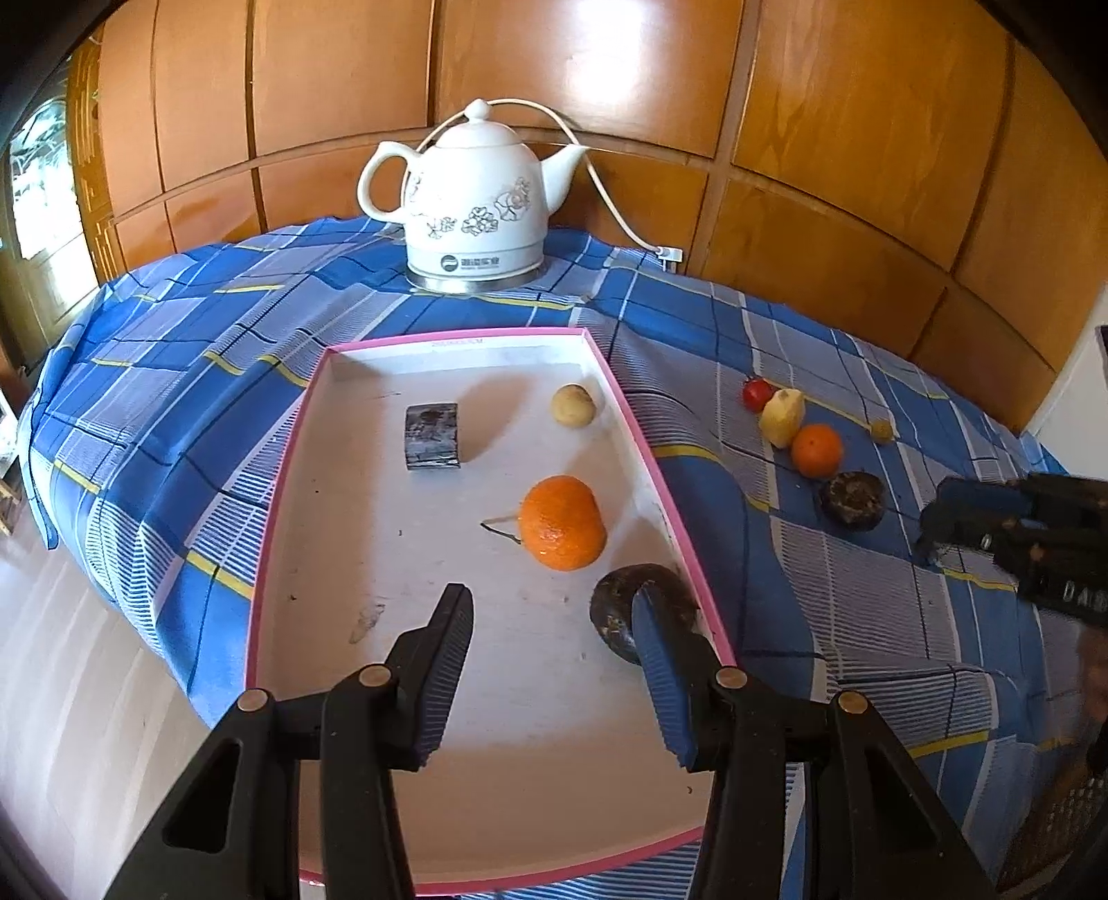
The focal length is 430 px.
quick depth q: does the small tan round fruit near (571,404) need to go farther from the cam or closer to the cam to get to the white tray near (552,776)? closer
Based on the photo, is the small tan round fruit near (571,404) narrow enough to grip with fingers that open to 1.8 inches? yes
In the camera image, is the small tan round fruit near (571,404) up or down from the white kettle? down
